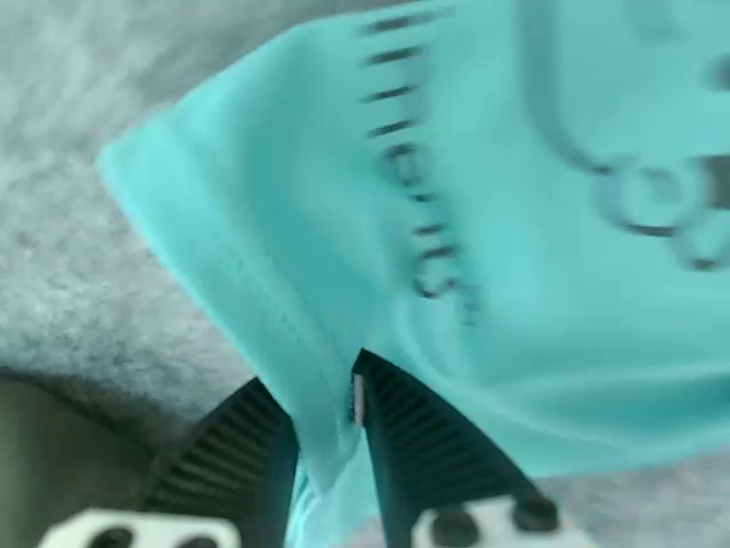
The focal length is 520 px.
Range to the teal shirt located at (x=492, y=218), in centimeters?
13.1

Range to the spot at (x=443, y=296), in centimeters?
14.1

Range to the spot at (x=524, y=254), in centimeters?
13.5

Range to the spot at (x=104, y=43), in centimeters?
11.4

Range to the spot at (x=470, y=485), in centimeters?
8.5

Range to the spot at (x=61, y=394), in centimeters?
15.9

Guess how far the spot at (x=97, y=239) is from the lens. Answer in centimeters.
13.6

